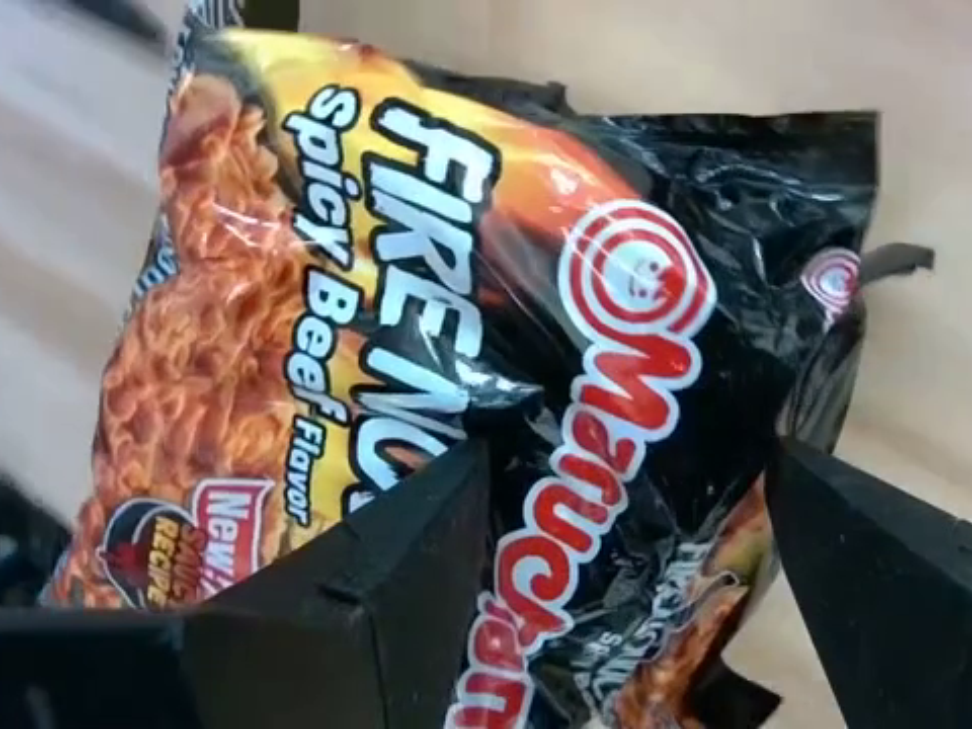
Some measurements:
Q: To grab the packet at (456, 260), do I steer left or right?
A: left
